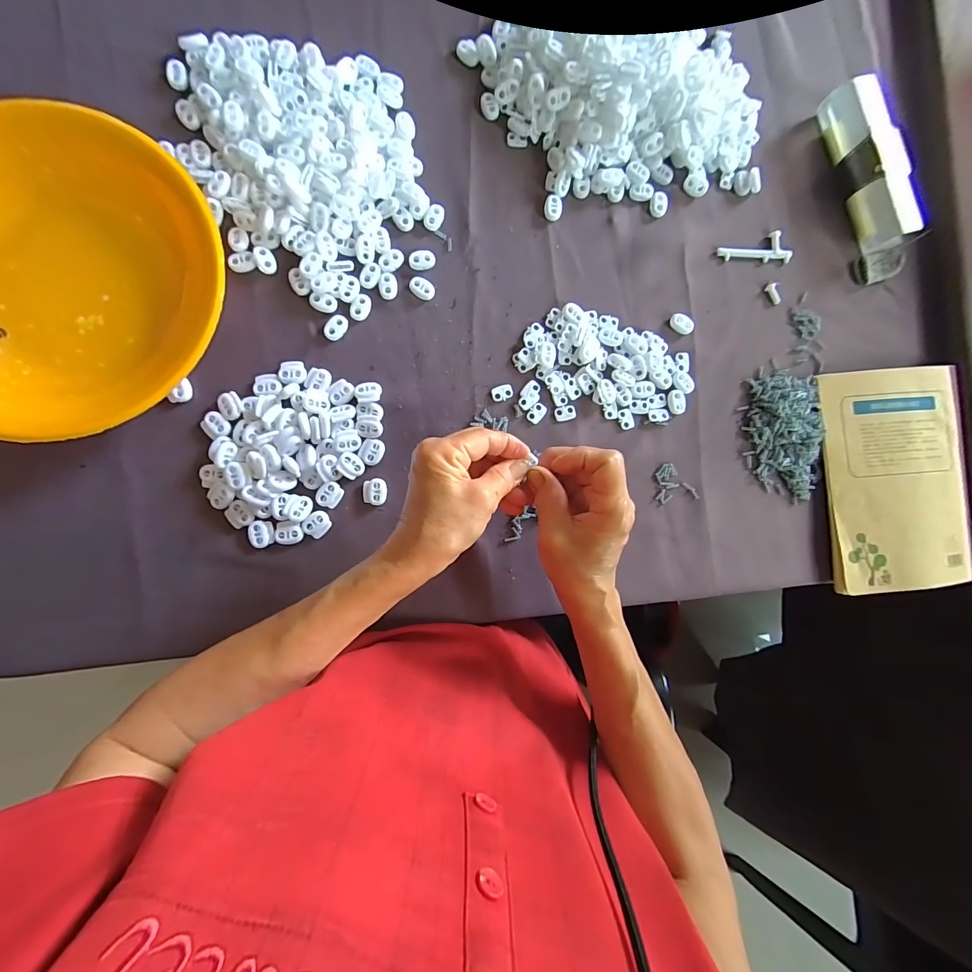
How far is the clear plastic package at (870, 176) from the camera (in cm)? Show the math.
Edges: (848, 80), (897, 274)
Actual span ≈ 19.1 cm
Apparent span = √((897 − 848)² + (274 − 80)²) = 200 px
Focal length ≈ 410 px
Depth = focal length × actual span ÷ apparent span = 410 × 19.1 ÷ 200 = 39.2 cm
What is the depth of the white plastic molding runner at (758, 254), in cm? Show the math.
Edges: (713, 252), (792, 255)
Actual span ≈ 7.6 cm
Apparent span = √((792 − 713)² + (255 − 252)²) = 79 px
Depth = focal length × actual span ÷ apparent span = 410 × 7.6 ÷ 79 = 39.4 cm
